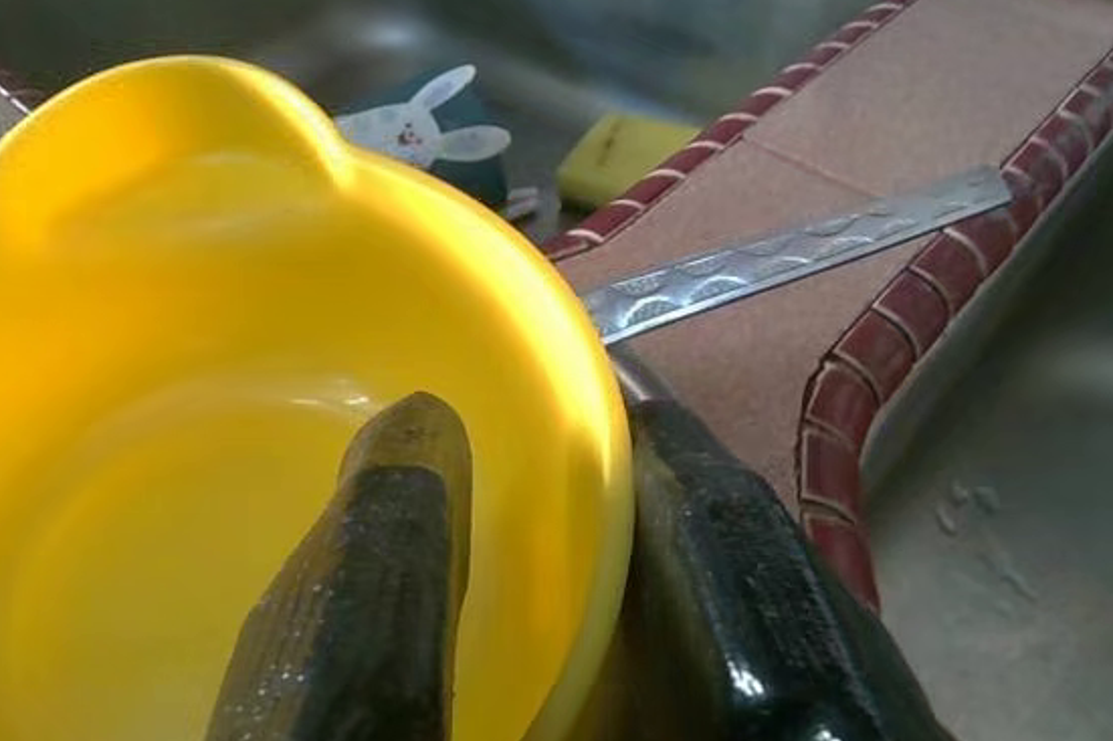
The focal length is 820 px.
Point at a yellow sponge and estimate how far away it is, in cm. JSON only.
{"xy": [625, 146], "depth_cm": 45.8}
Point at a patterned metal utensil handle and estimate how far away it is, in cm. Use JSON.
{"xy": [695, 283], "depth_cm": 20.1}
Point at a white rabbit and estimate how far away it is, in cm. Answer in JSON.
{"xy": [405, 132], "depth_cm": 39.9}
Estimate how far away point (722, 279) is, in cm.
20.1
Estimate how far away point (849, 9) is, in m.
0.346
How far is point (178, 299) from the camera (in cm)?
15.2
